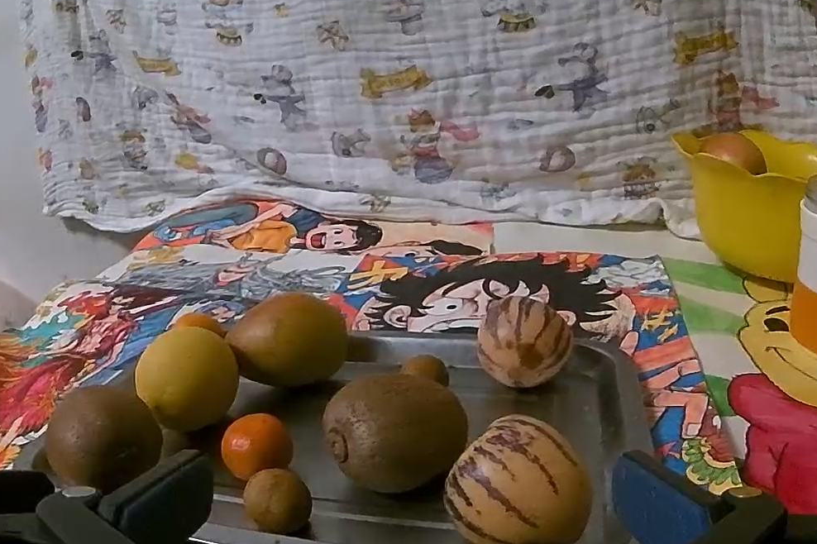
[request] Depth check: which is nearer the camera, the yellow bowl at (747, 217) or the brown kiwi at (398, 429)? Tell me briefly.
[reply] The brown kiwi, I think.
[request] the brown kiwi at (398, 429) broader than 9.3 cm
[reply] No
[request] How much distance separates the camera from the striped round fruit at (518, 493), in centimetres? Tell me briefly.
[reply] Approximately 20.1 cm.
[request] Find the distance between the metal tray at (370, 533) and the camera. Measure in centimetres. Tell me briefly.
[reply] Depth: 24.6 cm.
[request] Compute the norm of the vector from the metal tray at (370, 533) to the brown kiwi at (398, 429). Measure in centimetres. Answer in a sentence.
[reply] My estimate is 4.6 cm.
